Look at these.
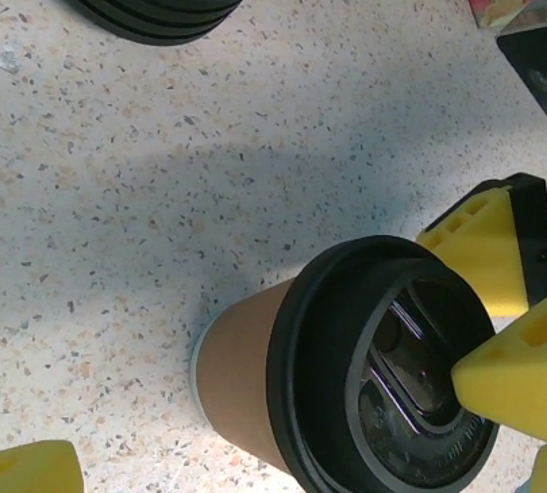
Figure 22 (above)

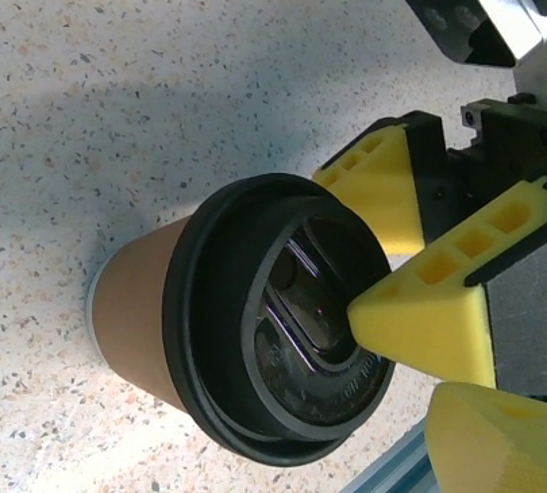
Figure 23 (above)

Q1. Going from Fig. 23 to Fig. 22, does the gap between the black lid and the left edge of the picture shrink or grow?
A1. grow

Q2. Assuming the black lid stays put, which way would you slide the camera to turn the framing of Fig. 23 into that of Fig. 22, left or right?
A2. left

